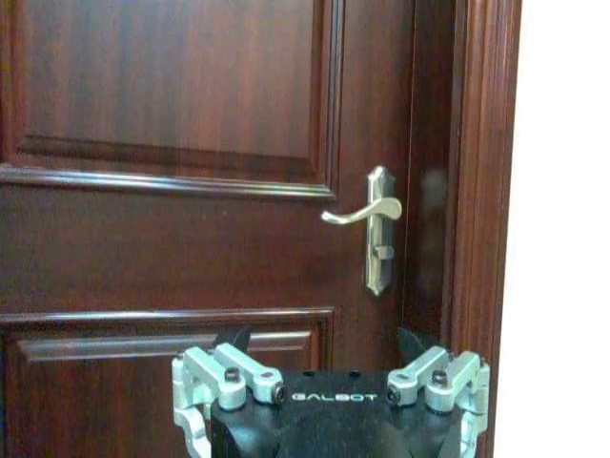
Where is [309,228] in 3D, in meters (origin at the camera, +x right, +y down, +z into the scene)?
(-0.002, -0.003, 0.465)

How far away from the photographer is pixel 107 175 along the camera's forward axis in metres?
0.403

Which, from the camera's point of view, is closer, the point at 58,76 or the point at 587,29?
the point at 58,76

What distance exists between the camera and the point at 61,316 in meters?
0.400

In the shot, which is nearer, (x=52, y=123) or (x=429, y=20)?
(x=52, y=123)

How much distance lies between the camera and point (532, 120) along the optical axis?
16.87 inches

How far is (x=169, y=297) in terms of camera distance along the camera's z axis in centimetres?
42.7

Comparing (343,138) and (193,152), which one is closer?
(193,152)

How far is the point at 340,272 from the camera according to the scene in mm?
478

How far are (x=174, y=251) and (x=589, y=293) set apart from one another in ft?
1.995

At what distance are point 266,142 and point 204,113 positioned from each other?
0.292ft

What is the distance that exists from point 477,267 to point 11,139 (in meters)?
0.590

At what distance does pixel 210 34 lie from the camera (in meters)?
0.424

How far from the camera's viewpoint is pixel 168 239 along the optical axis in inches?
16.66

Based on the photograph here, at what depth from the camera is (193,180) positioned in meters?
0.427

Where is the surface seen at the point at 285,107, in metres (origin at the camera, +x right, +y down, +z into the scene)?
(-0.036, -0.134, 0.451)

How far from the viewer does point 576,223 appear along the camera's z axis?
0.454 metres

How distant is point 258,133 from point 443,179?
259 millimetres

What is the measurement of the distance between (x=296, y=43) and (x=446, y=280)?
1.061ft

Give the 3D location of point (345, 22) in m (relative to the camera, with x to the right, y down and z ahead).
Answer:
(0.052, -0.232, 0.462)

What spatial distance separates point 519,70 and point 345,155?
0.248 meters
